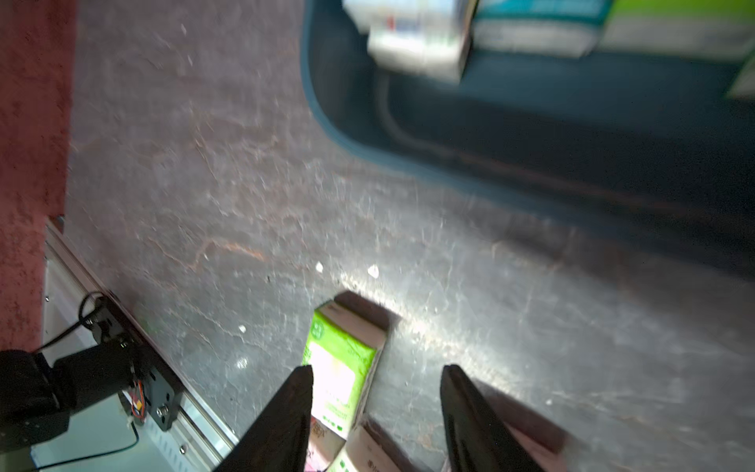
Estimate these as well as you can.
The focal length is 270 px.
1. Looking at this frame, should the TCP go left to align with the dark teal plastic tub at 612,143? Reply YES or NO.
NO.
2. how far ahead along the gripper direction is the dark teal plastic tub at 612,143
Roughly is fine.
7 cm.
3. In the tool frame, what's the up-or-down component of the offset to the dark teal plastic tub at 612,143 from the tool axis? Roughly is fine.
Up by 7 cm.
